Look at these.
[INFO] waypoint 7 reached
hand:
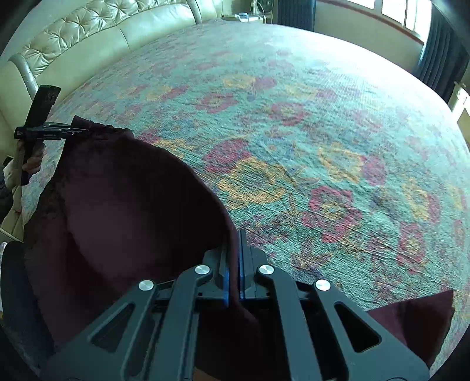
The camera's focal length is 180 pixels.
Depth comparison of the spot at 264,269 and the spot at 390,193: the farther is the spot at 390,193.
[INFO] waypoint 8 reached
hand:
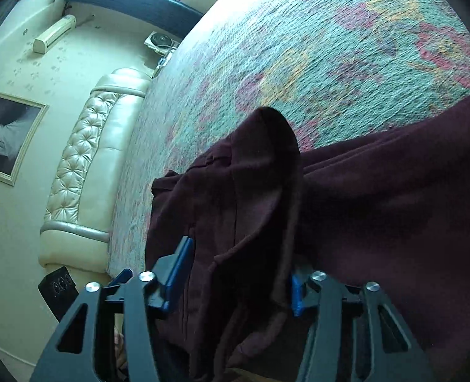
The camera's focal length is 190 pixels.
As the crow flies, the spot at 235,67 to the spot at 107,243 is 117 centimeters.
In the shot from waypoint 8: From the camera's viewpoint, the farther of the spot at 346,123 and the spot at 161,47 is the spot at 161,47.
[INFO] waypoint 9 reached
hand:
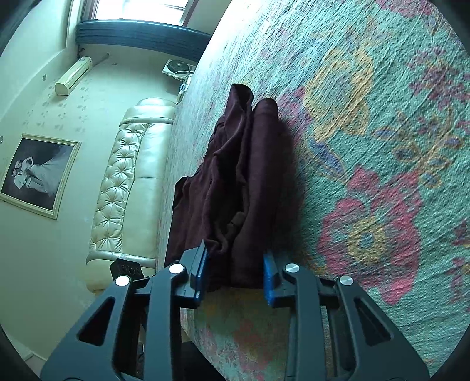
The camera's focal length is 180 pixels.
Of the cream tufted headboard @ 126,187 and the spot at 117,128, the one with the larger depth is the spot at 117,128.
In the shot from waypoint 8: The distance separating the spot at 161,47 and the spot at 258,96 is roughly 256 centimeters.
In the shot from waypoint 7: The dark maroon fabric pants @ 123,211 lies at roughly 18 centimeters from the camera.
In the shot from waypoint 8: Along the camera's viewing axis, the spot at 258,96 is 20 centimeters out.
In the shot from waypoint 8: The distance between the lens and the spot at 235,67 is 27 centimeters.
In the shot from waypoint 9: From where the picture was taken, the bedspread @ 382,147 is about 7 centimeters away.
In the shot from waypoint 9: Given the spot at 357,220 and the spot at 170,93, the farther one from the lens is the spot at 170,93.
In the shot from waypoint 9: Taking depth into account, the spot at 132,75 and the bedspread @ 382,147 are 280 centimeters apart.
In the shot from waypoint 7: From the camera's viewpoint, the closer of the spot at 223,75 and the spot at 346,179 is the spot at 346,179.
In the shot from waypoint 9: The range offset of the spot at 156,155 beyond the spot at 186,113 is 47 centimeters.
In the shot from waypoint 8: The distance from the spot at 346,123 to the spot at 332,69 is 6 centimeters.
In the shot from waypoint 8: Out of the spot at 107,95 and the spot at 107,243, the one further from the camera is the spot at 107,95.
